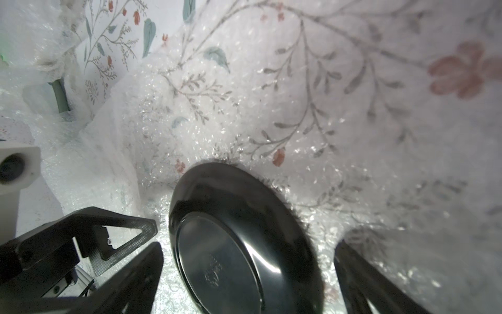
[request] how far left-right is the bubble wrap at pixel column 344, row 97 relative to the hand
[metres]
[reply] Probably 0.045 m to the right.
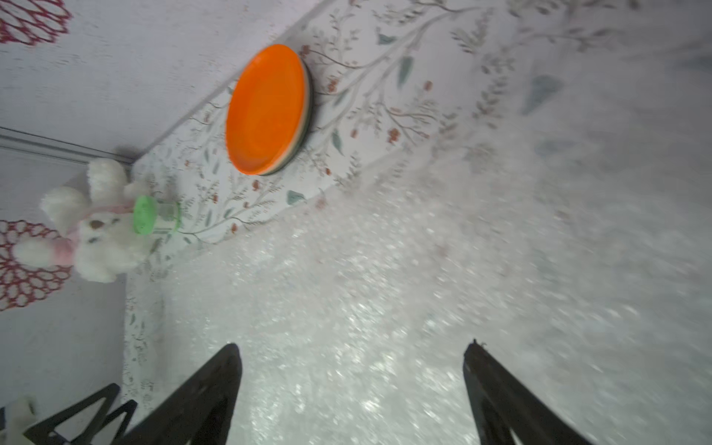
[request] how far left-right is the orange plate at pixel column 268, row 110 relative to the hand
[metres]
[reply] Probably 0.117 m to the left.
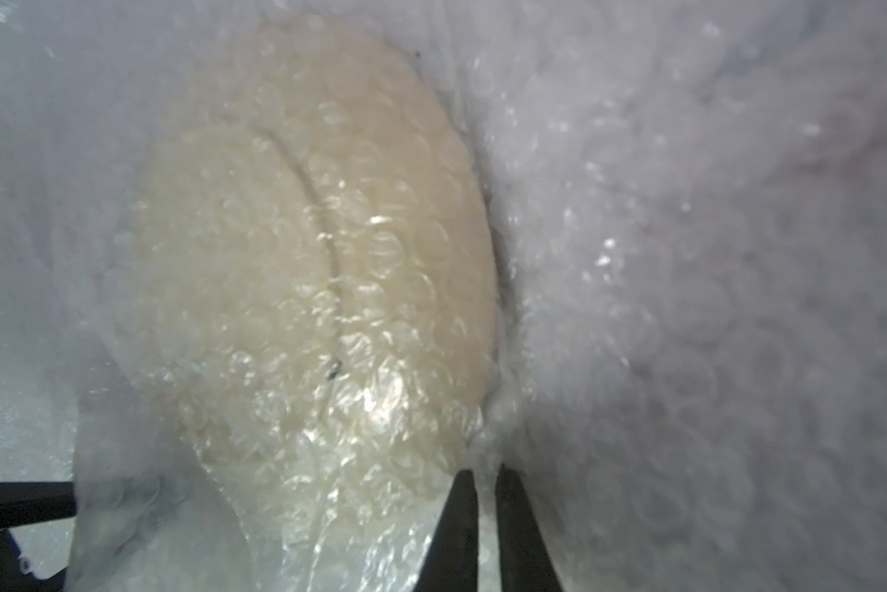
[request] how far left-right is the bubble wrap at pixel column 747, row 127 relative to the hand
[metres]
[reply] Probably 0.047 m to the right.
